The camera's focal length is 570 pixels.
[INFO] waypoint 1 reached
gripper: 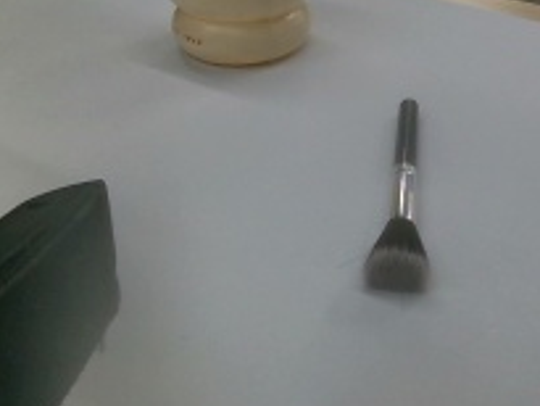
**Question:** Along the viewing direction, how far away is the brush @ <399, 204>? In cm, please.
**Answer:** 26.2 centimeters

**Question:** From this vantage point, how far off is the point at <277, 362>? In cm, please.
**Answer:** 21.0 centimeters

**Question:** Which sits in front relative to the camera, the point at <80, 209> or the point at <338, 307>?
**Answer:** The point at <80, 209>

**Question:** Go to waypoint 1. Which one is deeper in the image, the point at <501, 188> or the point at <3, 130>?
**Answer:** The point at <3, 130>

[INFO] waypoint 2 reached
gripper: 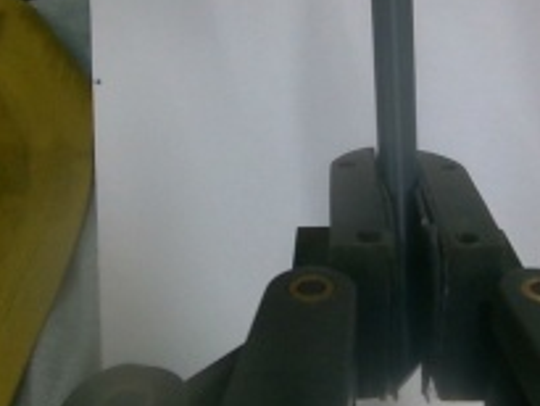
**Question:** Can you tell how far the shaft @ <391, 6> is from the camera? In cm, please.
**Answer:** 8.5 centimeters

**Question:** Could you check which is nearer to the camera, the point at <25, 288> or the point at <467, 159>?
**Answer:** The point at <467, 159>

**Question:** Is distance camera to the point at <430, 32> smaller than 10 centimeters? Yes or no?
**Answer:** No

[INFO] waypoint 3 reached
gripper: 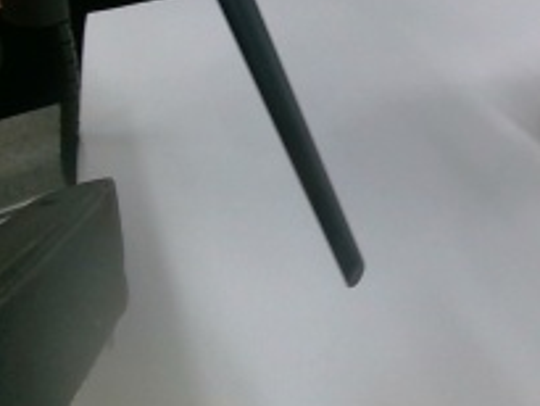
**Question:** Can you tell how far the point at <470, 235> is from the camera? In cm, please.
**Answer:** 25.5 centimeters

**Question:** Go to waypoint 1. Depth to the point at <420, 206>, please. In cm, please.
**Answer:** 27.1 centimeters

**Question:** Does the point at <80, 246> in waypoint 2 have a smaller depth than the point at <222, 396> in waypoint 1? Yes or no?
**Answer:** No

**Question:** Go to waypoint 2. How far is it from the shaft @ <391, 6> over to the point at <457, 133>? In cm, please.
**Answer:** 10.3 centimeters

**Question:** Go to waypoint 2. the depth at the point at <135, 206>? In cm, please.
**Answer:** 19.6 centimeters

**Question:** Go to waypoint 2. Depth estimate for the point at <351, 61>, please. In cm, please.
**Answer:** 19.3 centimeters

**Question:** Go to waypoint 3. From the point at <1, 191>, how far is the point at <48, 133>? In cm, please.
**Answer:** 24.3 centimeters

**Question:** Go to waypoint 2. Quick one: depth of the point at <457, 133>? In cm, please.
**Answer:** 17.8 centimeters

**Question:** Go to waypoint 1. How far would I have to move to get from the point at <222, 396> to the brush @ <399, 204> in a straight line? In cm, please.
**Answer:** 11.6 centimeters

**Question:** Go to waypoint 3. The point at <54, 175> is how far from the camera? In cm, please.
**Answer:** 152.8 centimeters

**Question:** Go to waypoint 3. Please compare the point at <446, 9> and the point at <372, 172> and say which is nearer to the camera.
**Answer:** The point at <372, 172>

